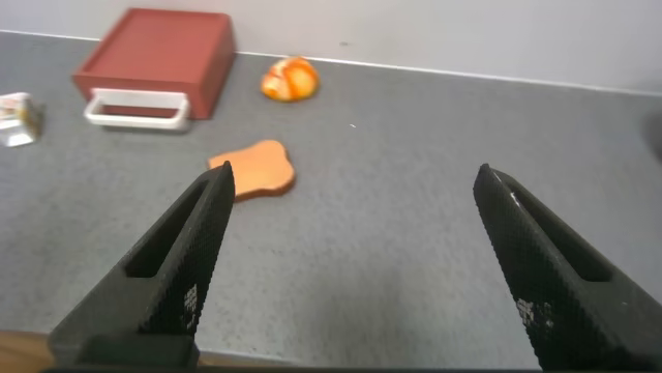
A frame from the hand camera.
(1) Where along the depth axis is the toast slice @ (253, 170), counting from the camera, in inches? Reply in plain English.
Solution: I'd say 19.2 inches.
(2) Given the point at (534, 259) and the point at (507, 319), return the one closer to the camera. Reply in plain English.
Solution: The point at (534, 259) is closer.
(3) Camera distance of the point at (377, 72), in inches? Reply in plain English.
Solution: It's about 26.6 inches away.
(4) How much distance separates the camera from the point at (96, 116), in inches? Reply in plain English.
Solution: Approximately 20.1 inches.
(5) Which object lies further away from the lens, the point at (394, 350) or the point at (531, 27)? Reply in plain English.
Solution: The point at (531, 27) lies farther out.
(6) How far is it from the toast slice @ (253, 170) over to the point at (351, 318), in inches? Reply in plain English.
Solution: My estimate is 9.5 inches.
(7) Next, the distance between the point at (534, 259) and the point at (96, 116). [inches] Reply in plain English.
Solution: They're about 23.7 inches apart.
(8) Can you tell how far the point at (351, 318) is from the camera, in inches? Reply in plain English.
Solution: Maybe 15.5 inches.
